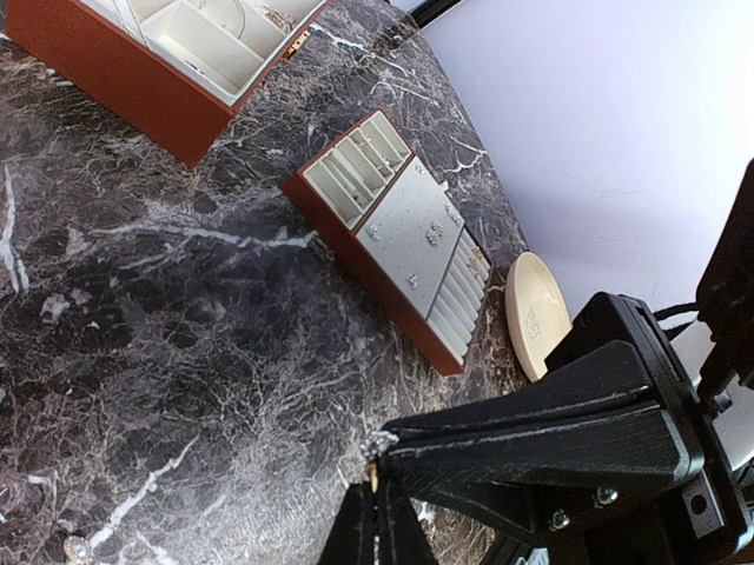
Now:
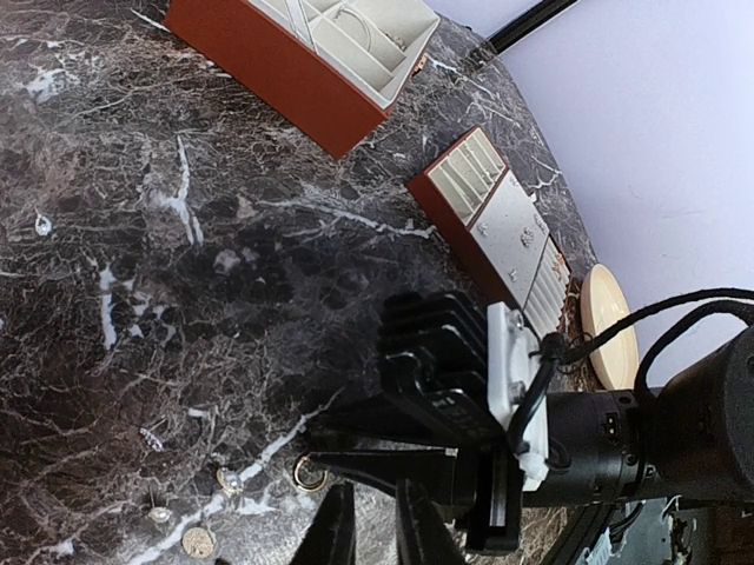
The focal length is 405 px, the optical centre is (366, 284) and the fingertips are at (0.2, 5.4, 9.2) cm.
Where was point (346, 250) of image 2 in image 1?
[198, 275]
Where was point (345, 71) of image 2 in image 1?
[185, 66]
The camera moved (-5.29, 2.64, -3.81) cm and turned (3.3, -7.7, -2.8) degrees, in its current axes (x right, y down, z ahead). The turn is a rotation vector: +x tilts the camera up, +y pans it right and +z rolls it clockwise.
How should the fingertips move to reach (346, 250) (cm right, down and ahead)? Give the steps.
In image 1: (198, 275)
Lens distortion: too large to triangulate
Depth by eye ≈ 26.8 cm
Right of the camera = (x − centre x) × depth ÷ focal length = (346 − 366) × 26.8 ÷ 405 = -1.3 cm
Down from the camera = (y − centre y) × depth ÷ focal length = (250 − 284) × 26.8 ÷ 405 = -2.2 cm
From the fingertips = (right, down, depth) − fingertips = (-1.3, -2.2, 26.8) − (0.2, 5.4, 9.2) = (-1.5, -7.6, 17.6) cm
Would the fingertips close on that exact spot? no
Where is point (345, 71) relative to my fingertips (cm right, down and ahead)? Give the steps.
In image 1: (185, 66)
Lens distortion: too large to triangulate
Depth by eye ≈ 23.1 cm
Right of the camera ≈ -1.3 cm
Down from the camera ≈ -13.4 cm
From the fingertips = (right, down, depth) − fingertips = (-1.3, -13.4, 23.1) − (0.2, 5.4, 9.2) = (-1.5, -18.8, 13.9) cm
Would the fingertips close on that exact spot? no
